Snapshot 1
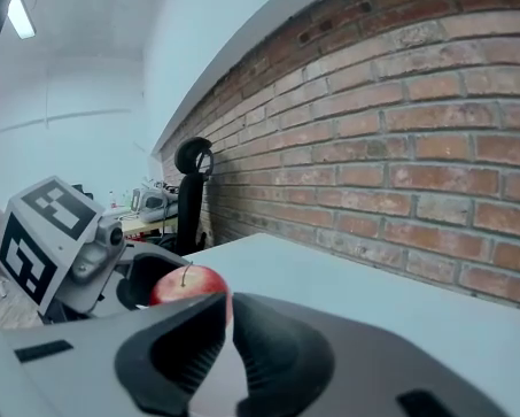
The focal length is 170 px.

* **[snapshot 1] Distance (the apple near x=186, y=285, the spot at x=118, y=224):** 8.8 cm
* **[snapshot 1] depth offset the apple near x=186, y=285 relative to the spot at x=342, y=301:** -15.9 cm
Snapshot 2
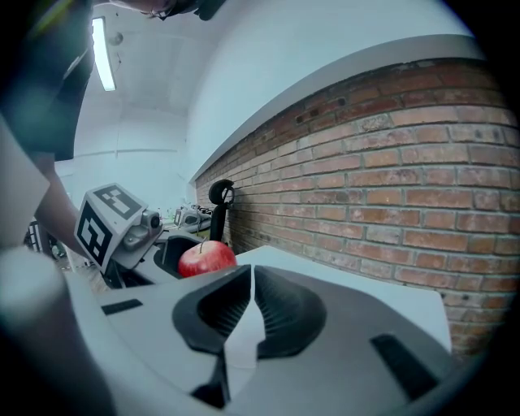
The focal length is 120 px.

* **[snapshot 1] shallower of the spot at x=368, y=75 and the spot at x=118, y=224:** the spot at x=118, y=224
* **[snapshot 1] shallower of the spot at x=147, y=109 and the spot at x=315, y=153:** the spot at x=315, y=153
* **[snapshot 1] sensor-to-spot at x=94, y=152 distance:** 154.6 cm
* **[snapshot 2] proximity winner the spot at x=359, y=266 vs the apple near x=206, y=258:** the apple near x=206, y=258
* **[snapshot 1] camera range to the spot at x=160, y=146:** 175.8 cm
